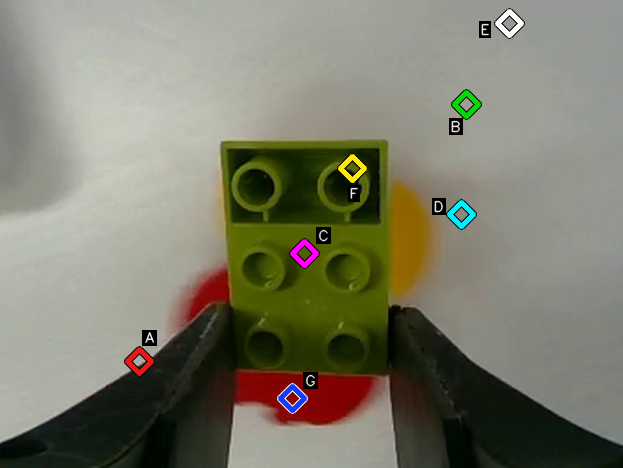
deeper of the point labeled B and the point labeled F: the point labeled B
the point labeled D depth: 22.1 cm
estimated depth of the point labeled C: 13.1 cm
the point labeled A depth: 23.7 cm
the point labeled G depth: 20.2 cm
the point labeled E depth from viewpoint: 21.5 cm
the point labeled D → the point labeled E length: 6.1 cm
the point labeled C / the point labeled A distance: 12.6 cm
